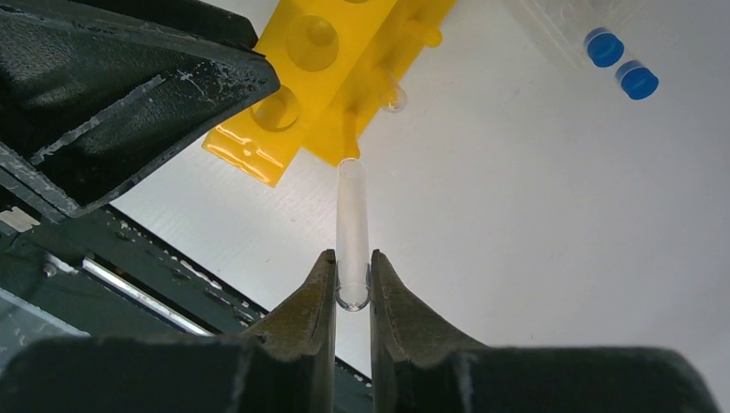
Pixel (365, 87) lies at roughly 10.0 in from the camera.
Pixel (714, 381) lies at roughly 16.6 in from the camera.
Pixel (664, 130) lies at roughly 11.4 in from the camera.
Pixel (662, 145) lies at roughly 11.6 in from the camera.
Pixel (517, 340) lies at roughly 14.8 in from the camera.
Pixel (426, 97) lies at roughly 10.6 in from the camera.
